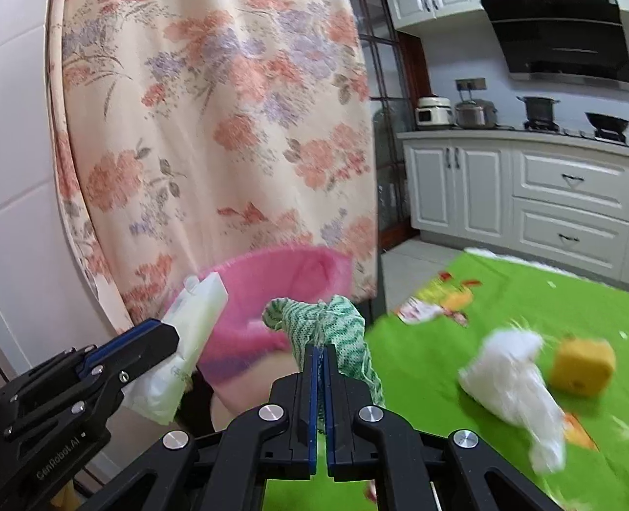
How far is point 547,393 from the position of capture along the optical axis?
154 millimetres

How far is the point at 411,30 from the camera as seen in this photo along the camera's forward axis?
1.705 m

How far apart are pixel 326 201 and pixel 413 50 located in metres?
2.137

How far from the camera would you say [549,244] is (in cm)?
130.3

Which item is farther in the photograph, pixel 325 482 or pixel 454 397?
pixel 454 397

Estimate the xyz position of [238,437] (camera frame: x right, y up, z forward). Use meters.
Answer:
(-0.019, -0.045, 0.064)

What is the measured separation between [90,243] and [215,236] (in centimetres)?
23.8

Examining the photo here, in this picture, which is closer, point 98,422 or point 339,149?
point 98,422

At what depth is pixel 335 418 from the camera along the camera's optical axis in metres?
0.076

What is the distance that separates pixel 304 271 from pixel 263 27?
0.512m

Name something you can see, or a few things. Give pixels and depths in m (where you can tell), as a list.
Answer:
- green-and-white wavy cloth (340, 334): 0.134 m
- yellow sponge block (582, 366)
- wrapper (191, 344): 0.154 m
- floral curtain (218, 129): 0.491 m
- bin (287, 275): 0.493 m
- green tablecloth (609, 446)

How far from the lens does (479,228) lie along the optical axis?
65.90 inches

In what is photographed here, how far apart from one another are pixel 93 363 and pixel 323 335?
12.0 centimetres

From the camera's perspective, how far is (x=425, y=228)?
2033 millimetres

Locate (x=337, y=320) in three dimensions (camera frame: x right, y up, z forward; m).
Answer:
(0.011, -0.031, 0.140)

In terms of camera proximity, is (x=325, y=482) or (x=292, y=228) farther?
(x=292, y=228)

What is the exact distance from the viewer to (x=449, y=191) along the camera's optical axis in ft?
5.763

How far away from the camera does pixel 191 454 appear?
5.9cm
